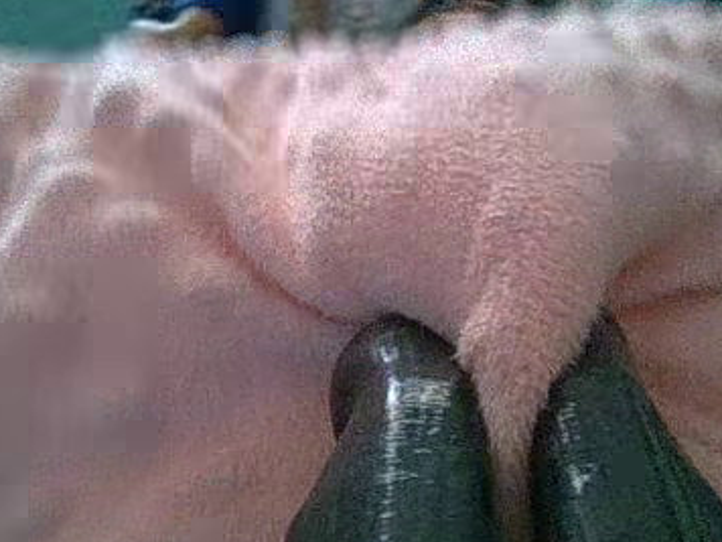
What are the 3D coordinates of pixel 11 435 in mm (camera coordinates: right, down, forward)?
(-46, 22, 109)

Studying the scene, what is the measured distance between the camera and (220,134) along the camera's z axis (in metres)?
0.13

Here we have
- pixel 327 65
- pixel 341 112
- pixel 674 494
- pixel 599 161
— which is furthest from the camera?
pixel 327 65

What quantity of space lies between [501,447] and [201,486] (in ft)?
0.15

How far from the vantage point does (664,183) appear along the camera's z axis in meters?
0.10

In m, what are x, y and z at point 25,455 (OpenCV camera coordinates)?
(-0.043, 0.024, 0.107)

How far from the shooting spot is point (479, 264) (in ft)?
0.26

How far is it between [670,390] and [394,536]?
55mm

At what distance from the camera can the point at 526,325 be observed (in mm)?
74

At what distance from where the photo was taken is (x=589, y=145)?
0.09 meters

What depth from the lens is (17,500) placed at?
10.5 centimetres

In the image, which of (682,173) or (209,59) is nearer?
(682,173)

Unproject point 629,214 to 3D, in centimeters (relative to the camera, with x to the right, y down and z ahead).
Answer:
(3.0, -0.6, 8.8)

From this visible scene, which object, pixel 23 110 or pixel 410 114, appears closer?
pixel 410 114

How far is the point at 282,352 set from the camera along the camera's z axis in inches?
4.13

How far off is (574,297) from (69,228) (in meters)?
0.08

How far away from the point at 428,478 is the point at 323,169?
5.0 centimetres

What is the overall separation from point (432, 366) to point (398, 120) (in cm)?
3.7

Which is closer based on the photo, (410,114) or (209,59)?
(410,114)

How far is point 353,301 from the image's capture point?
0.10 metres

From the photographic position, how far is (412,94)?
0.10 metres

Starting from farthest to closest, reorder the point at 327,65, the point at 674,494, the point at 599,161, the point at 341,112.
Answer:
1. the point at 327,65
2. the point at 341,112
3. the point at 599,161
4. the point at 674,494

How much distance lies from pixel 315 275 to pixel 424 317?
0.02 meters
